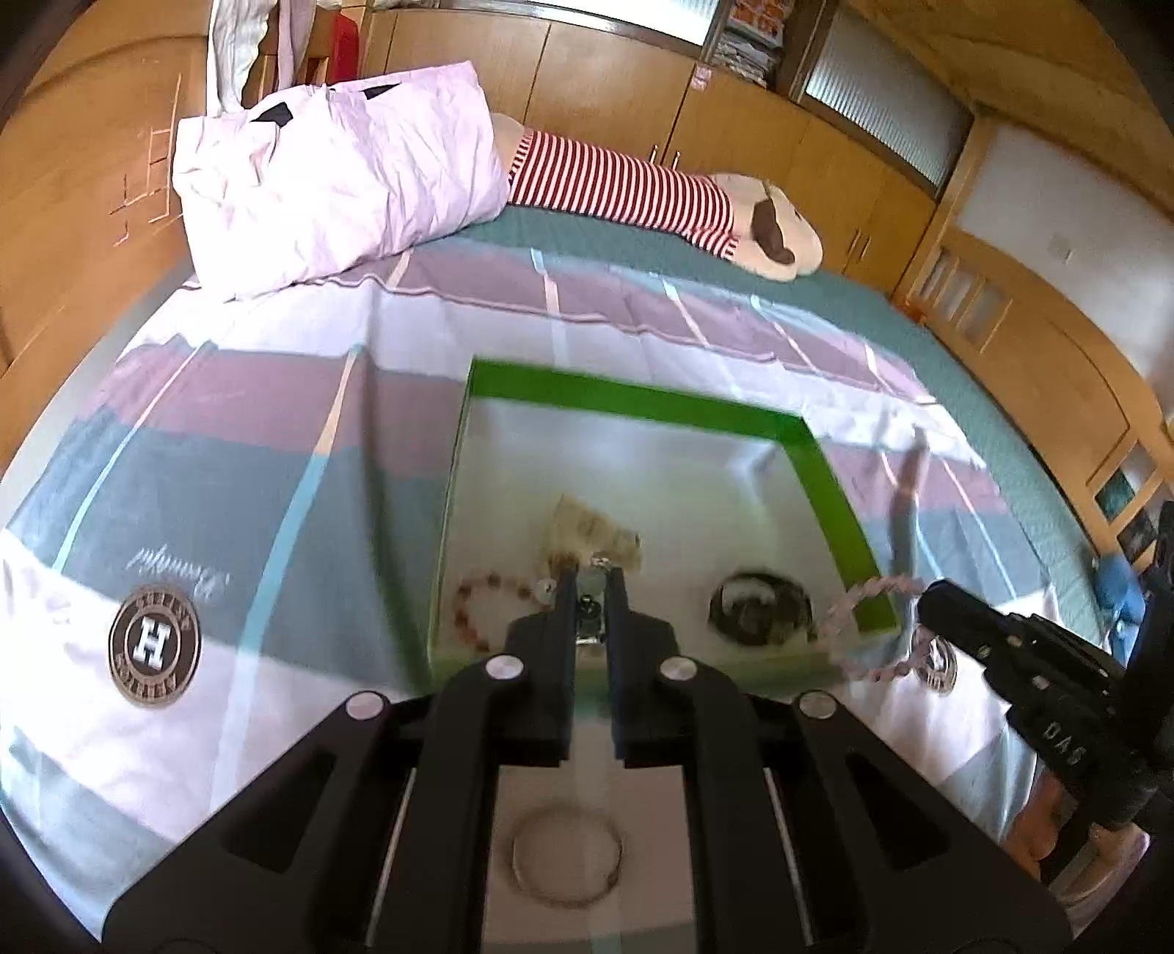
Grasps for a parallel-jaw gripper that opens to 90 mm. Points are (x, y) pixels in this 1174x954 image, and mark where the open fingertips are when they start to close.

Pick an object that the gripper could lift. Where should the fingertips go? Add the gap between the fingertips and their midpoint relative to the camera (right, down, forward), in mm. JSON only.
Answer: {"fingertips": [[409, 627], [463, 627]], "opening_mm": 26, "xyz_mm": [-72, 77, 199]}

